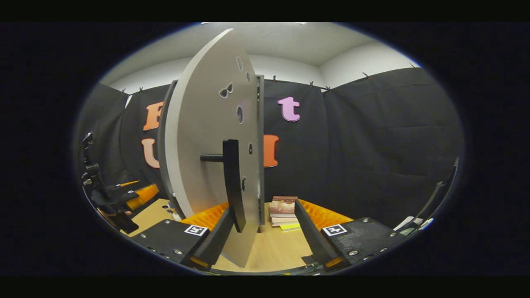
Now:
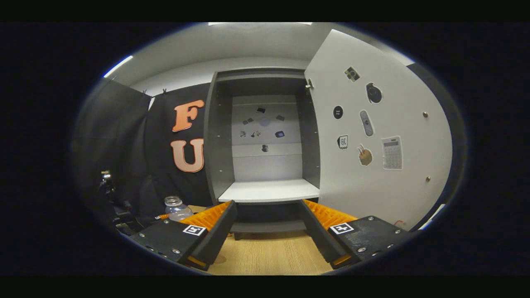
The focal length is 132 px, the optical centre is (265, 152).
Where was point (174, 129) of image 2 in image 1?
[144, 128]
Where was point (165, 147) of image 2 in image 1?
[137, 144]
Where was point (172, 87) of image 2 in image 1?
[147, 85]
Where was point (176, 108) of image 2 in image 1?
[148, 107]
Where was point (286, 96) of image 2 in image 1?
hidden
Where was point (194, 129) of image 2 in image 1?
[161, 128]
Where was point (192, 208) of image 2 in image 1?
[160, 201]
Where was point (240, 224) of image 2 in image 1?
hidden
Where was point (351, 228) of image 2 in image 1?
on the gripper
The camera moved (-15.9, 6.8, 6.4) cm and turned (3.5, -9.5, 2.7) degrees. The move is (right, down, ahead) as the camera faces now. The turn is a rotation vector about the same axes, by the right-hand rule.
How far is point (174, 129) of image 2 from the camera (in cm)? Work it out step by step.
Same point in image 1: (144, 128)
Lens distortion: too large to triangulate
Depth by eye: about 82.2 cm
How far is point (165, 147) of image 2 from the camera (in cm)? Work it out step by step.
Same point in image 1: (137, 144)
Lens distortion: too large to triangulate
Depth by eye: about 79.1 cm
